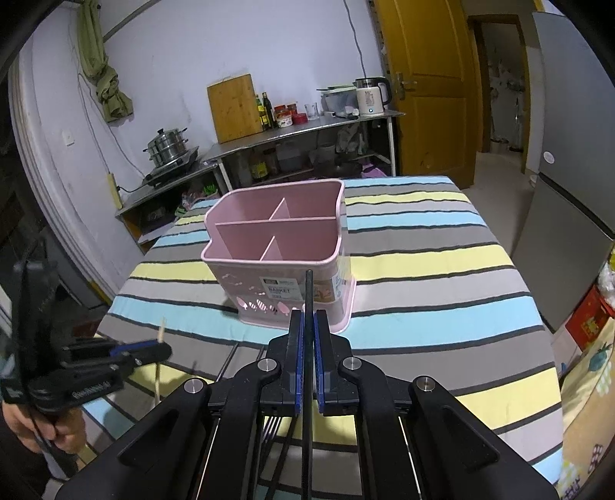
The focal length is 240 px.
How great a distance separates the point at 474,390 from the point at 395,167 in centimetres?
146.2

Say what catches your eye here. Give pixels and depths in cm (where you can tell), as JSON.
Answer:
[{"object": "steel counter", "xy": [300, 131], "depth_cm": 112.3}, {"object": "grey fridge", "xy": [569, 200]}, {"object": "wooden chopstick", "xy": [157, 383]}, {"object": "yellow door", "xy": [431, 89], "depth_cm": 111.4}, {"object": "pink utensil basket", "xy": [277, 250], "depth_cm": 24.8}, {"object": "black chopstick", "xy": [308, 300]}]

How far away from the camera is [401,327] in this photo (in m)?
0.238

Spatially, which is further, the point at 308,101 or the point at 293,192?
the point at 308,101

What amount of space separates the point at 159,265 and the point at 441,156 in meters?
1.853

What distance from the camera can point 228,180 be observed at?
3.997ft

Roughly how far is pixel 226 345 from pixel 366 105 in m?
1.341

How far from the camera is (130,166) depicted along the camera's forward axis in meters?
1.272

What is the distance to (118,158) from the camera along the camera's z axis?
3.712 feet

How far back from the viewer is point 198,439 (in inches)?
1.80

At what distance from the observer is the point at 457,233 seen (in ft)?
1.043

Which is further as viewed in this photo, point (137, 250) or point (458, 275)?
point (137, 250)

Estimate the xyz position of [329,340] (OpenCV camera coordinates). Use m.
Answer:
(0.009, 0.032, 0.089)

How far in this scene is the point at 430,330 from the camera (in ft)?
0.734

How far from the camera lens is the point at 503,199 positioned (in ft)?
4.860

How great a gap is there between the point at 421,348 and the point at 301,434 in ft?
0.488

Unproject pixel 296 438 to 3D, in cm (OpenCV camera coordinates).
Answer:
(-0.9, 17.0, 17.6)

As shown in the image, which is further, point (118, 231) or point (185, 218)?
point (118, 231)
